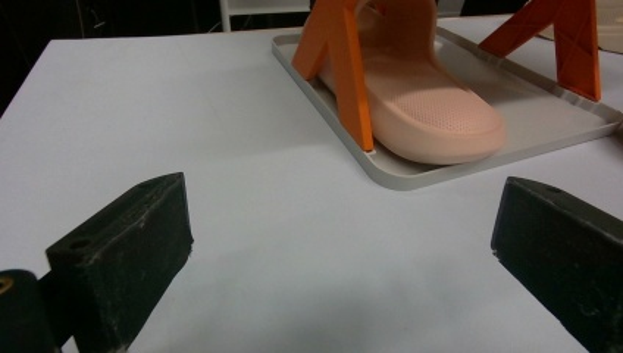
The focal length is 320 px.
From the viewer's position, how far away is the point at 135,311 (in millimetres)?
66

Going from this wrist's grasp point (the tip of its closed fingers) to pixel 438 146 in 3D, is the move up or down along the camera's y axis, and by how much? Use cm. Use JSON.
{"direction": "up", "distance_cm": 2.6}

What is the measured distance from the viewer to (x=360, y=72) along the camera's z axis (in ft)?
0.662

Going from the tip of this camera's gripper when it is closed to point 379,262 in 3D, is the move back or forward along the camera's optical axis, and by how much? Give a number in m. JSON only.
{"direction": "forward", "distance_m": 0.048}

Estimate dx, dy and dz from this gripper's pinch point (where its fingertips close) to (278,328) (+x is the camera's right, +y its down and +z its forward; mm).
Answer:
(-24, 57, 21)

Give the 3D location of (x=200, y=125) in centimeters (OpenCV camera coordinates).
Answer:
(-8.5, -3.9, 24.3)

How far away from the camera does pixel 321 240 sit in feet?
0.558

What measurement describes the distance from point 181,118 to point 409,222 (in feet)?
0.610

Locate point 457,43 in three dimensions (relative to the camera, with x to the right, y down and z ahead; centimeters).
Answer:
(18.5, -16.9, 40.1)

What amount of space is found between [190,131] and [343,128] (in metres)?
0.113

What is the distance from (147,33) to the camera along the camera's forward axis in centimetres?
157.9

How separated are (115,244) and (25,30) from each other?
137.8 cm

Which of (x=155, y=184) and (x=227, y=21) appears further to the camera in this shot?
(x=227, y=21)

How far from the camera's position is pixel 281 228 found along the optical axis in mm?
174

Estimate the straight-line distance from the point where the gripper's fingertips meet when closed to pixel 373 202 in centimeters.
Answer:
8.5

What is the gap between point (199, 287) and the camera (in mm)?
147

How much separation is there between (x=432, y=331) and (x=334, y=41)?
0.179 meters

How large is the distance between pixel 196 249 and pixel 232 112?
132 millimetres

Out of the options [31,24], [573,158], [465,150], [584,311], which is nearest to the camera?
[584,311]

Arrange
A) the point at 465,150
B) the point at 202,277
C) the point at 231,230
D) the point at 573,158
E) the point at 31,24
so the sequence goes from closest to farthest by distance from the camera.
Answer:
1. the point at 202,277
2. the point at 231,230
3. the point at 465,150
4. the point at 573,158
5. the point at 31,24

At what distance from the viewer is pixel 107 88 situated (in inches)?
10.92

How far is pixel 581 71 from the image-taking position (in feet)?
0.947

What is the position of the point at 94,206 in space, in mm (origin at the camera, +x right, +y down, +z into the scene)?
(-123, 17, 179)

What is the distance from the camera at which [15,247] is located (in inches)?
6.19

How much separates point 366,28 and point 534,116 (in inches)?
6.62

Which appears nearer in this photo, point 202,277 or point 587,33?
point 202,277
